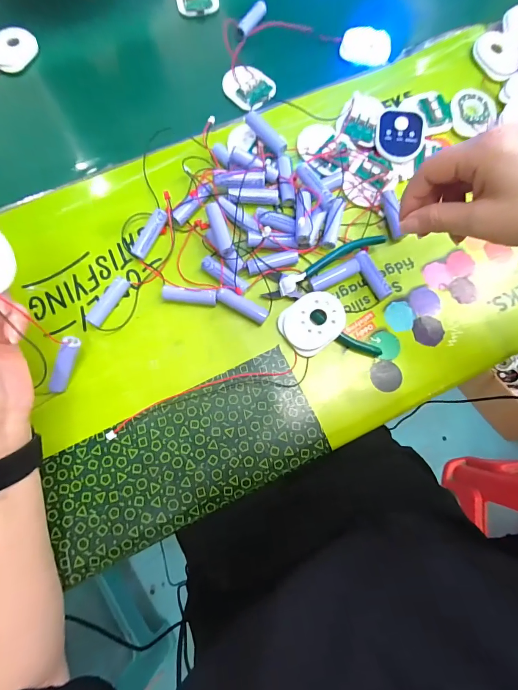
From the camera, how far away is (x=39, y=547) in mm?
237

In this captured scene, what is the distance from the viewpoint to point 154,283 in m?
0.326

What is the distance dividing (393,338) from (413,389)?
50mm

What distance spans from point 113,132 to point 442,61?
0.690 m

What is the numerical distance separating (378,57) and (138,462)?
52.7cm

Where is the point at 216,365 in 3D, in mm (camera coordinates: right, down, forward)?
(-39, 19, 311)

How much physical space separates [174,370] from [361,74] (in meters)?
0.418

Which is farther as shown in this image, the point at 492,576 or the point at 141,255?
the point at 141,255

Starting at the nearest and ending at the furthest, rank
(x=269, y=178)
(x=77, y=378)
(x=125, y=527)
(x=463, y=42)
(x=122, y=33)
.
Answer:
(x=125, y=527) < (x=77, y=378) < (x=269, y=178) < (x=463, y=42) < (x=122, y=33)

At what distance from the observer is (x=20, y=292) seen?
318mm

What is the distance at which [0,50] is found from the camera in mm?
397

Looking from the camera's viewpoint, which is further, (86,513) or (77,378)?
(77,378)

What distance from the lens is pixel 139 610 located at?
2.725 ft

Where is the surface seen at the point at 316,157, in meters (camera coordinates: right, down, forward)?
(0.060, -0.194, 0.351)

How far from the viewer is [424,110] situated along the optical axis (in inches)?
14.53

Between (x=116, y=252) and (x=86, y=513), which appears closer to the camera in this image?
(x=86, y=513)

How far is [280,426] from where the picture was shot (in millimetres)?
298

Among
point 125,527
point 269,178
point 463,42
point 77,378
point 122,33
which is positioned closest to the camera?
point 125,527

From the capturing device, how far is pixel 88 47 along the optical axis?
0.654 meters

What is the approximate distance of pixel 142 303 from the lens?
1.059 ft

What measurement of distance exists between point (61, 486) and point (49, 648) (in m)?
0.109

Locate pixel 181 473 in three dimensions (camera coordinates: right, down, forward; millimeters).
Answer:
(-66, 110, 288)

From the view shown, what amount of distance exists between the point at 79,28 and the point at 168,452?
2.619 ft
